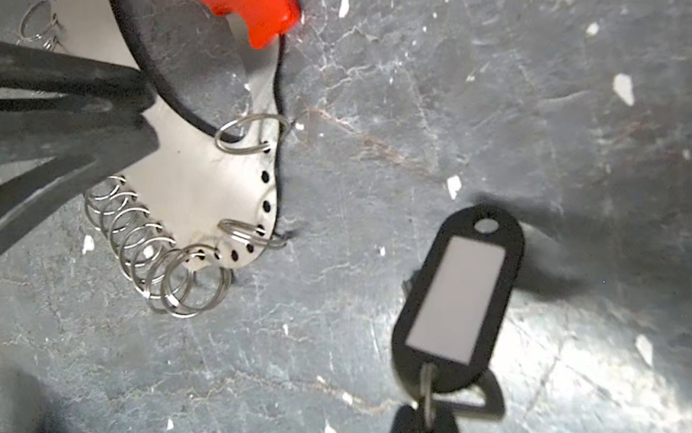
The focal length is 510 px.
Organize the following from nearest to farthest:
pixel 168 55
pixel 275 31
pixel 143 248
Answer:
pixel 275 31 → pixel 168 55 → pixel 143 248

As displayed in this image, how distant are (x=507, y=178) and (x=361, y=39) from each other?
0.194ft

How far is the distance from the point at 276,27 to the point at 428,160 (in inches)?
2.61

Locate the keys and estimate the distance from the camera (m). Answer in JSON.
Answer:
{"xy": [458, 299], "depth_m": 0.115}

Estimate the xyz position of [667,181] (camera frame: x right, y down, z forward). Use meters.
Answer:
(0.071, -0.007, 0.103)

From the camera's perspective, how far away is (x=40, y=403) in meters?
0.343

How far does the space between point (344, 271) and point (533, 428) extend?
0.070 metres

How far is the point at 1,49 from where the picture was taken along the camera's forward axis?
13.9cm

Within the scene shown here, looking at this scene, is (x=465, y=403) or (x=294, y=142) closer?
(x=465, y=403)

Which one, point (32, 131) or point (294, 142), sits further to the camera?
point (294, 142)

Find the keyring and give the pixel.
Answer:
(203, 188)

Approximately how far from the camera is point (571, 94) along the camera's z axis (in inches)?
4.44

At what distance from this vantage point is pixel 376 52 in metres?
0.147

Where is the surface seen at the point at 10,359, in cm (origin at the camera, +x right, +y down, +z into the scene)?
(-19.7, 7.6, 36.3)

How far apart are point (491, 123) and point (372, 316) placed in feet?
0.230

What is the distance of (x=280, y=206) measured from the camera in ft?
0.608

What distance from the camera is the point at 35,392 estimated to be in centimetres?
34.5

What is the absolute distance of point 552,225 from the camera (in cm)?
12.3

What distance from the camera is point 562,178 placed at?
11.9cm
